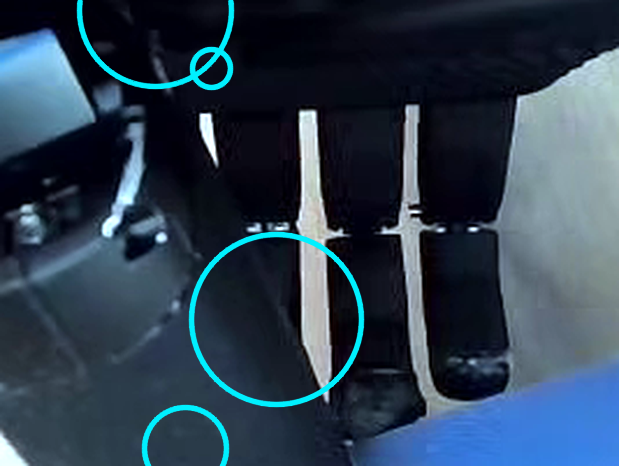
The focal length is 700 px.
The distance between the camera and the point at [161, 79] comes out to 6 cm.
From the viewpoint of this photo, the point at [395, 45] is 7 cm away.
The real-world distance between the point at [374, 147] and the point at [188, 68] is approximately 7 cm.
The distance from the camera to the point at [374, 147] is 14 cm.
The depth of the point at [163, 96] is 6 cm.
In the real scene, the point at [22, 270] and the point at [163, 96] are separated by 2 cm, point to point.
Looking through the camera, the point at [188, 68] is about 7 cm away.
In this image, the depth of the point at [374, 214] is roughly 15 cm.
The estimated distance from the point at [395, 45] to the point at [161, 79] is 2 cm.
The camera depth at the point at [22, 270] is 6 cm.
